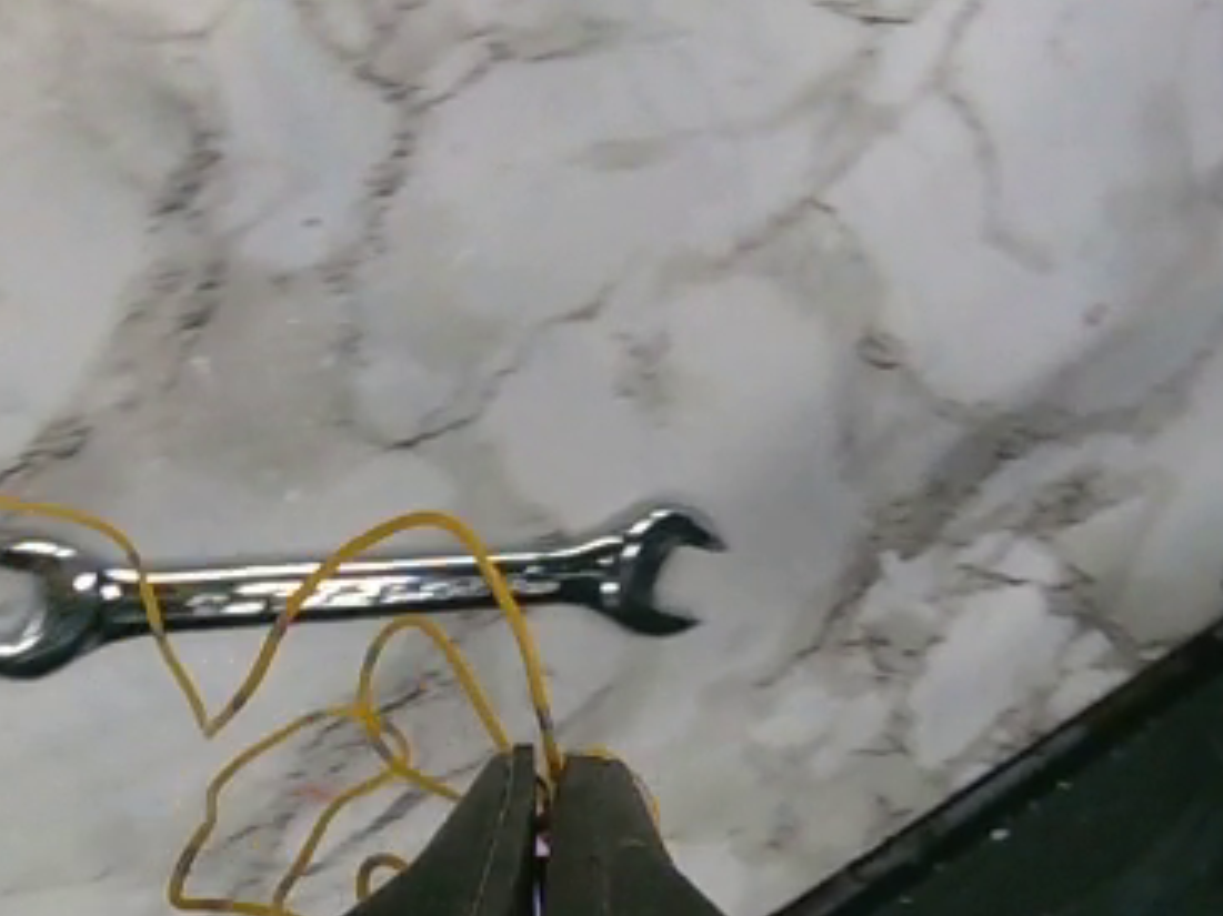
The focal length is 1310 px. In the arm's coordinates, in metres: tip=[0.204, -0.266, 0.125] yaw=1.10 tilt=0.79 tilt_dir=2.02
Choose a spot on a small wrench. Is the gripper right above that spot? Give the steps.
Small wrench: pixel (84, 607)
Where the gripper would land: (277, 592)
Gap right in the image: about -0.034 m
Gap up in the image: about 0.002 m
Image right, in the arm's axes = (cos(yaw), sin(yaw)) = (cos(1.10), sin(1.10)) = (0.454, 0.891)
Image up, in the arm's axes = (-sin(yaw), cos(yaw)) = (-0.891, 0.454)
Move = gap right * image right + gap up * image up = -0.034 * (0.454, 0.891) + 0.002 * (-0.891, 0.454) = (-0.017, -0.029) m
New position = tip + move = (0.204, -0.266) + (-0.017, -0.029) = (0.187, -0.295) m
Distance to move = sqrt((-0.017)^2 + (-0.029)^2) = 0.034 m
Lined up (within 0.02 m)? 0.034 >= 0.02, so no
